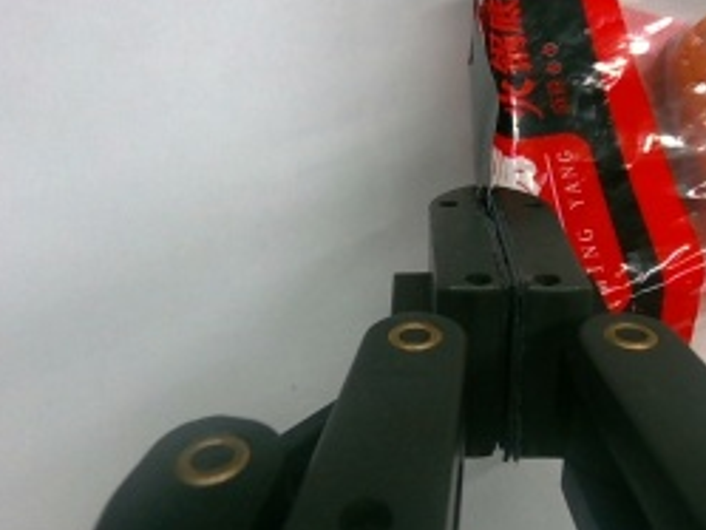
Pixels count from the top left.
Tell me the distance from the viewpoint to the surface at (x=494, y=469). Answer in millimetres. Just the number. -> 113
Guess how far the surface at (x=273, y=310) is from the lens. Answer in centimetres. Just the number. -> 12.5
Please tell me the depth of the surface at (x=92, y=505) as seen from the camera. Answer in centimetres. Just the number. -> 11.0
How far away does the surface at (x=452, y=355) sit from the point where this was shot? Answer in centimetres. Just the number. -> 7.5
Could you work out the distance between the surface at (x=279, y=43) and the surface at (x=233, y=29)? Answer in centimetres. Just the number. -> 1.1
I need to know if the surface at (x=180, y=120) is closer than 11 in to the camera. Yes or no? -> Yes
